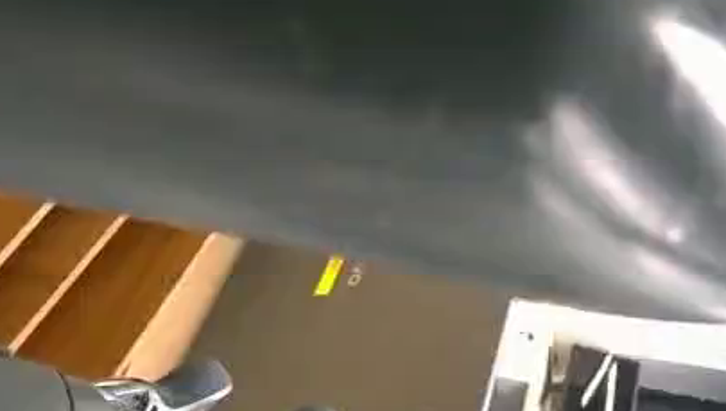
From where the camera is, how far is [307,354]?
0.491m

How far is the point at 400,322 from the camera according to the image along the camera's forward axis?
471 mm

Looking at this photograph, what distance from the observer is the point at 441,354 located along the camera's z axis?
0.438 m

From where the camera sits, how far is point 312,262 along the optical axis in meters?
0.558

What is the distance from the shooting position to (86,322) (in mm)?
303

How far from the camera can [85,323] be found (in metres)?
0.303
